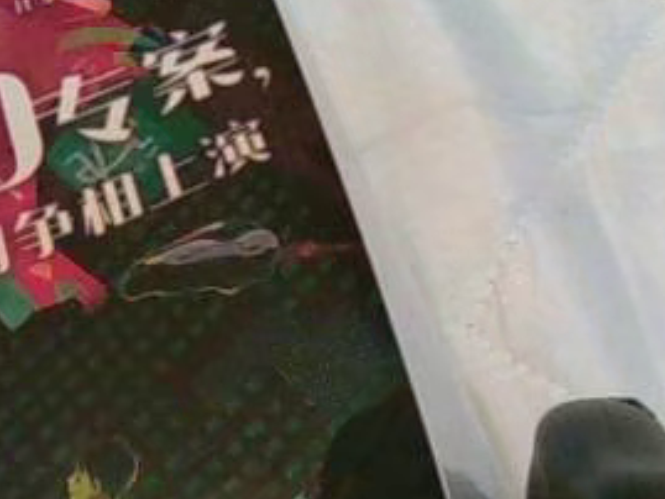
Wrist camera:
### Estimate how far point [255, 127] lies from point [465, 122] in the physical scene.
About 3.8 centimeters.

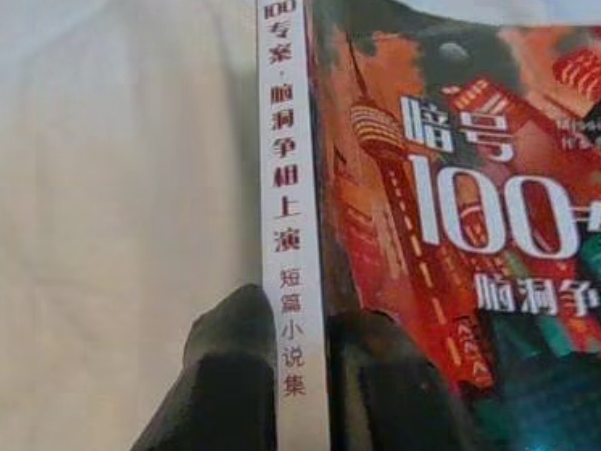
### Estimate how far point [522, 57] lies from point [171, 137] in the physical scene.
About 10.4 centimeters.

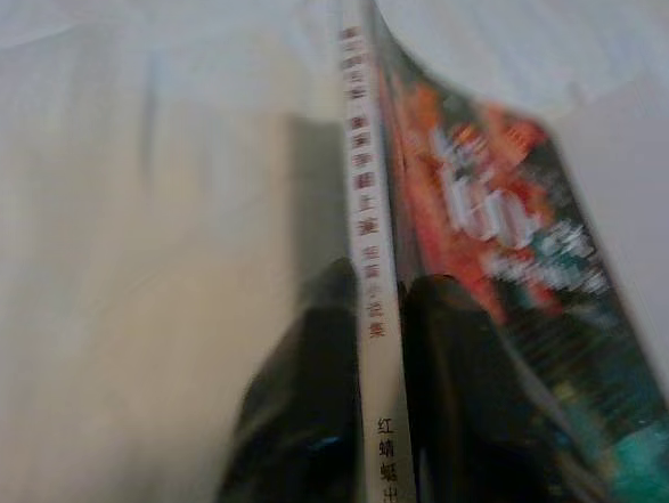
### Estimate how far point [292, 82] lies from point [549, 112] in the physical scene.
About 14.3 centimeters.

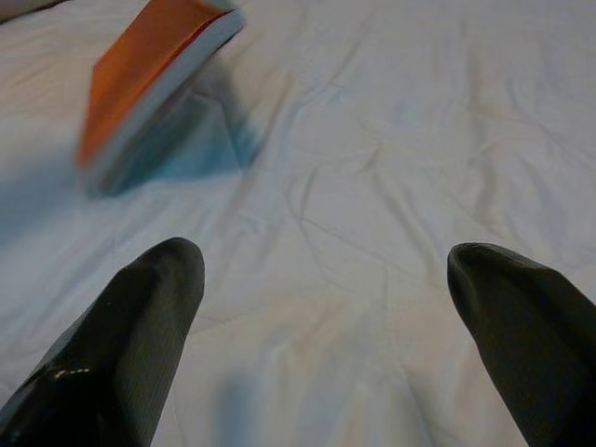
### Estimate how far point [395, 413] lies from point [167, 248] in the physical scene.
About 13.3 centimeters.

